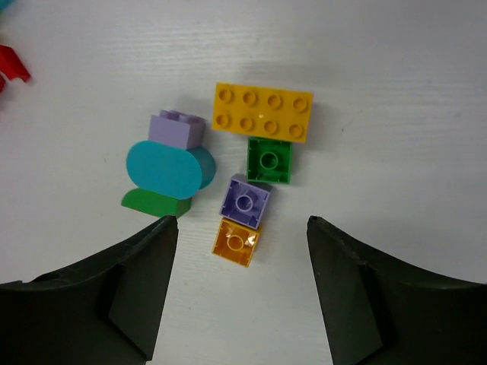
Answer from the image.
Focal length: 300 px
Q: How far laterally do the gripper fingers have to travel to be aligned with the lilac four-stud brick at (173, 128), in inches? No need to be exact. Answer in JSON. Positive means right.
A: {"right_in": -2}
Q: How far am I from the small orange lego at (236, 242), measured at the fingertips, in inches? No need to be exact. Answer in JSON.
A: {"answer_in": 4}
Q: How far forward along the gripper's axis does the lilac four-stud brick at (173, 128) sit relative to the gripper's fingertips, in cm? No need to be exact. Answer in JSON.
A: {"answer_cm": 9}
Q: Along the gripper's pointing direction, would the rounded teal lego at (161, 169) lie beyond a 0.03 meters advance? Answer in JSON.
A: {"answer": true}
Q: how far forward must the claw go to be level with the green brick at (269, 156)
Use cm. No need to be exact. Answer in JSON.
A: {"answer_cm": 8}
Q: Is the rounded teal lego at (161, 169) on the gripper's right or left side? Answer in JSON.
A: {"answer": "left"}
